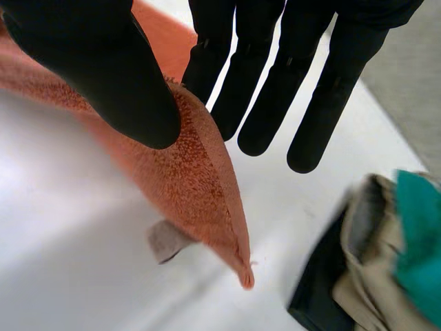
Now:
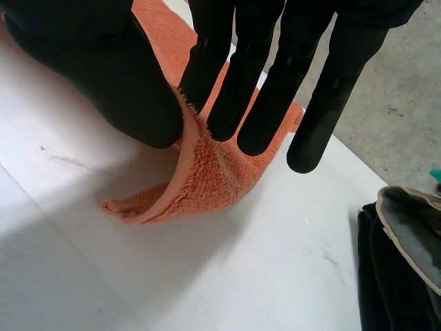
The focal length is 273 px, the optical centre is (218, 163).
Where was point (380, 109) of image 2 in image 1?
[437, 98]
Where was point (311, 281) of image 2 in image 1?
[284, 222]
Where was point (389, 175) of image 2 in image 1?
[430, 163]
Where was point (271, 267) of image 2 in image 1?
[258, 207]
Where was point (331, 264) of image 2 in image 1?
[306, 216]
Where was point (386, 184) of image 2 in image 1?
[424, 170]
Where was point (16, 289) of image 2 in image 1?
[130, 185]
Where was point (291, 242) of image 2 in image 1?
[280, 196]
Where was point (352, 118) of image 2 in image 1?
[407, 102]
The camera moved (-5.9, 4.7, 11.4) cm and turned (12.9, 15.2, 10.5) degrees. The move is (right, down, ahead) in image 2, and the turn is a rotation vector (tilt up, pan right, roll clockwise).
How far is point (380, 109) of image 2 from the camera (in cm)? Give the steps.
In image 1: (437, 98)
Lens distortion: small
Without the rotation = (437, 98) rotated by (-12.9, -15.2, -10.5) degrees = (325, 139)
Parallax in x = 325 - 380 = -55 px
Pixels from centre = 325 - 218 = 107 px
Depth = (focal length * move right - pixels from centre * move ahead) / parallax = (273 * (-5.9) - 107 * 11.4) / (-55) = (-1610.7 - 1219.8) / (-55) = -2830.5 / (-55) = 51.5 cm
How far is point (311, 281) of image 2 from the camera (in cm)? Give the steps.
In image 1: (284, 222)
Lens distortion: small
Without the rotation = (284, 222) rotated by (-12.9, -15.2, -10.5) degrees = (228, 280)
Parallax in x = 228 - 311 = -83 px
Pixels from centre = 228 - 218 = 10 px
Depth = (focal length * move right - pixels from centre * move ahead) / parallax = (273 * (-5.9) - 10 * 11.4) / (-83) = (-1610.7 - 114) / (-83) = -1724.7 / (-83) = 20.8 cm
